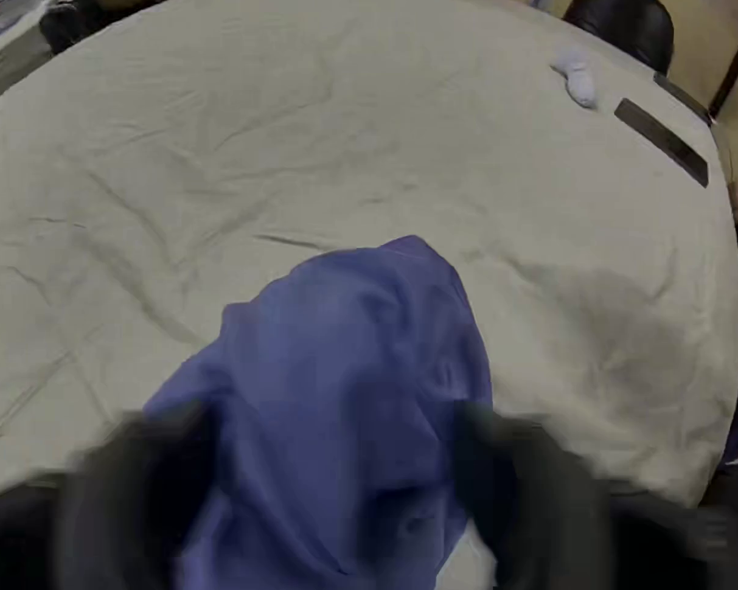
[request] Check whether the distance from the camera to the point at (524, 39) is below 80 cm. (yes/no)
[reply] Yes.
